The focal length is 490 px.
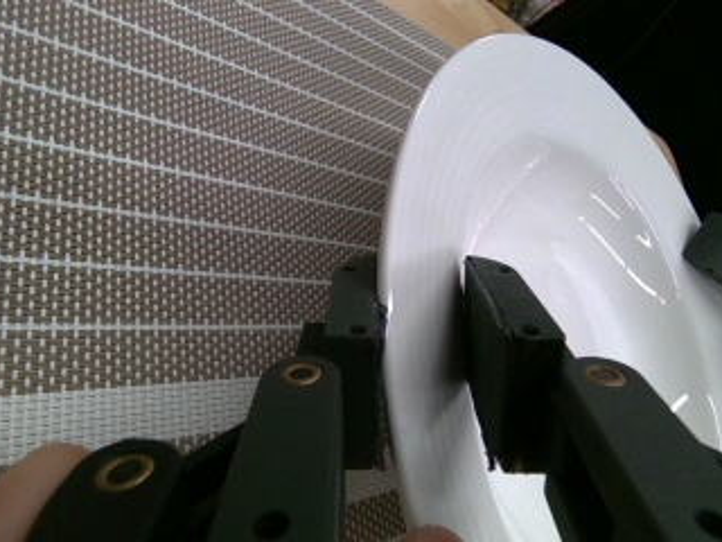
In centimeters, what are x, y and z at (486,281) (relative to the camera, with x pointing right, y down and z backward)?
(2.3, 0.2, -9.0)

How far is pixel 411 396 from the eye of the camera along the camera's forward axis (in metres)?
0.081

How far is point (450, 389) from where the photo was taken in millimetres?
89

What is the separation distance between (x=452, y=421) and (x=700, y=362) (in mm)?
168

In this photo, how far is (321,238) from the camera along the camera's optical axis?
0.145m

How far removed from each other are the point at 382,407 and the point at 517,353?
2.4 cm

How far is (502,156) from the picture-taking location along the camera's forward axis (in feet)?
0.456

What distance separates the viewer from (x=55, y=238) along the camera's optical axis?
0.098 m

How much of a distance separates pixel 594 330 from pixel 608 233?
3.9 cm

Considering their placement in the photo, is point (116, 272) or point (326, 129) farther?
point (326, 129)

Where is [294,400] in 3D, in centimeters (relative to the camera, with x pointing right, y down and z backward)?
(-0.9, 1.7, -6.6)

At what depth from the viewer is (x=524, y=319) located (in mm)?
77

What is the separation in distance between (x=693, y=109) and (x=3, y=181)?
117.0cm

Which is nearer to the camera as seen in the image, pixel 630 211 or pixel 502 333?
pixel 502 333

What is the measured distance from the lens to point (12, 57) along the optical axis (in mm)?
103

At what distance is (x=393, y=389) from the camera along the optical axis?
0.080 meters

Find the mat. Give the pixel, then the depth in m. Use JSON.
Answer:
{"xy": [125, 170], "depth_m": 0.112}

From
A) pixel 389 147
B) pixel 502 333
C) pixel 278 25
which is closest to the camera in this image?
pixel 502 333
